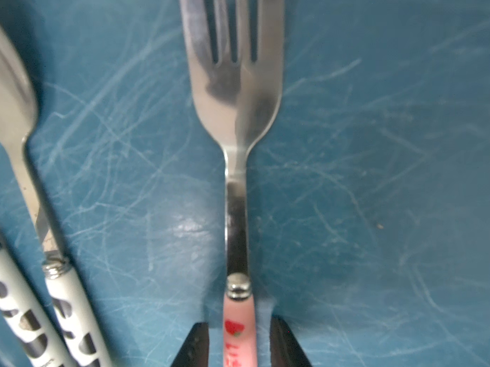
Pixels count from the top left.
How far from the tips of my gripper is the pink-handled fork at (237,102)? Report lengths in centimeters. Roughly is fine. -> Approximately 8 cm
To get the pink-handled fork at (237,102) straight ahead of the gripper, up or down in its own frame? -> Up
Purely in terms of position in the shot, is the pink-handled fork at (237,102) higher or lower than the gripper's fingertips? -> Higher
